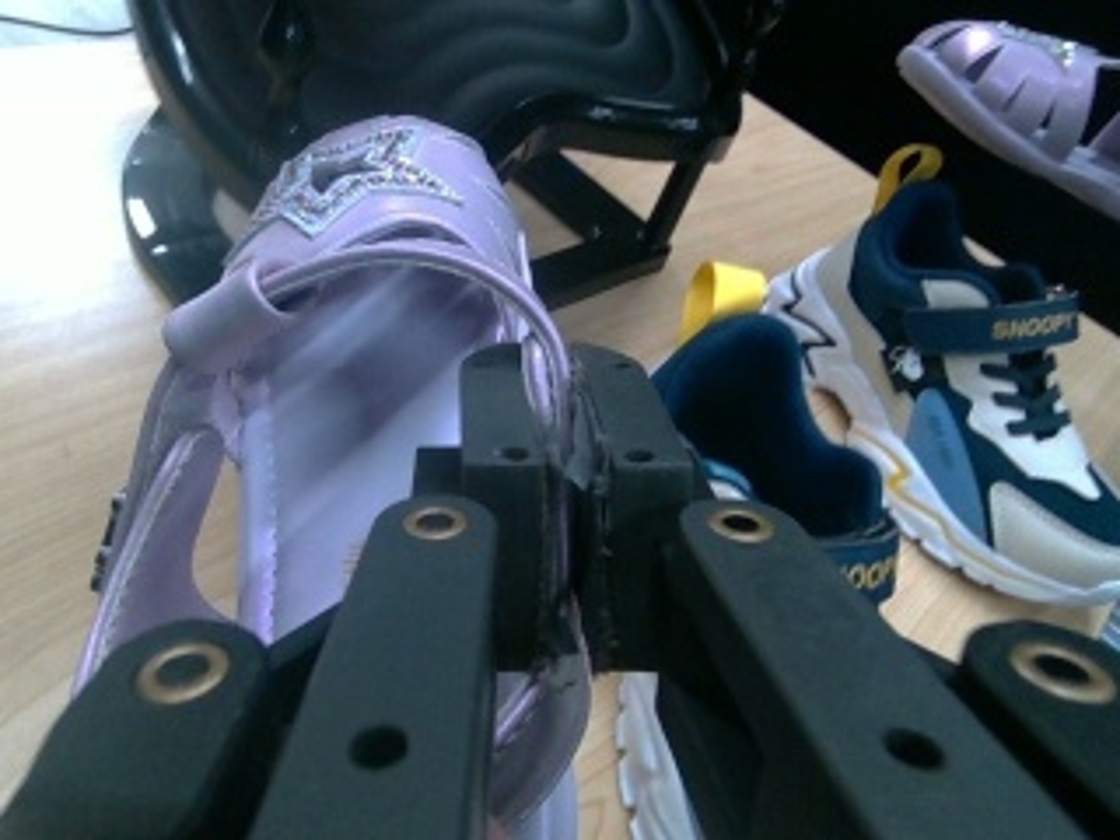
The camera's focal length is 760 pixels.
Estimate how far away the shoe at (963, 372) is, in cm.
33.6
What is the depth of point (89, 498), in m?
0.266
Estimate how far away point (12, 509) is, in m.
0.257
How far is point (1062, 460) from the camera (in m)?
0.334
